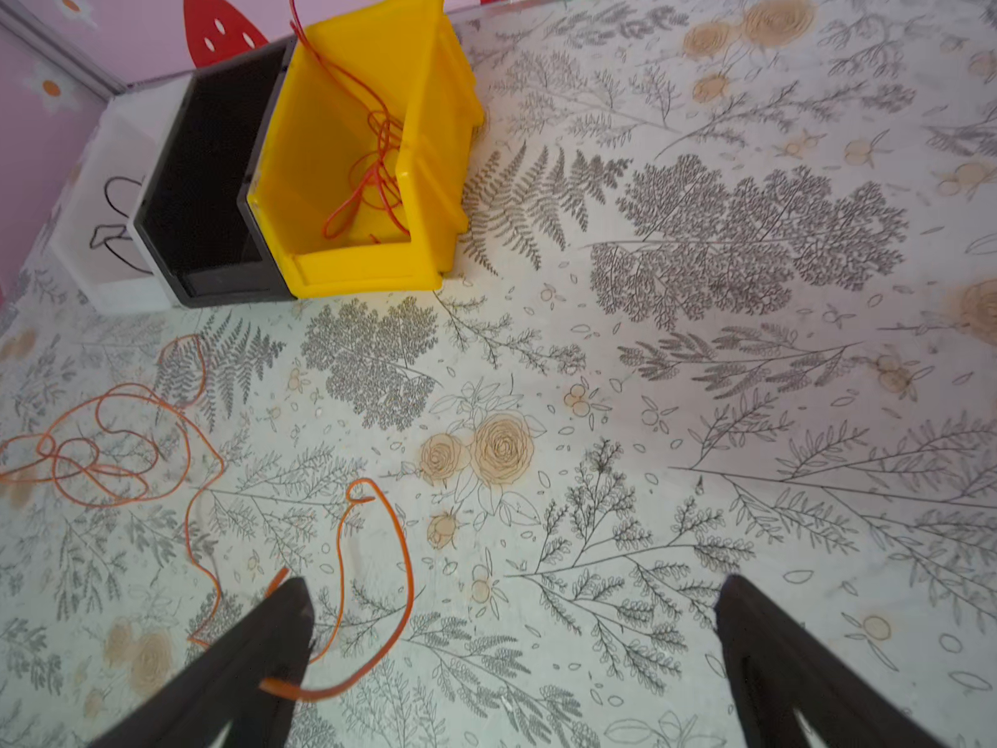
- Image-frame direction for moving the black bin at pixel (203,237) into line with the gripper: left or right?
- Right
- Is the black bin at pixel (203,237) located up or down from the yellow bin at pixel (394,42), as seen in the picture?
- Down
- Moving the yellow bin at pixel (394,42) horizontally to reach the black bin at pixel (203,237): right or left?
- Left
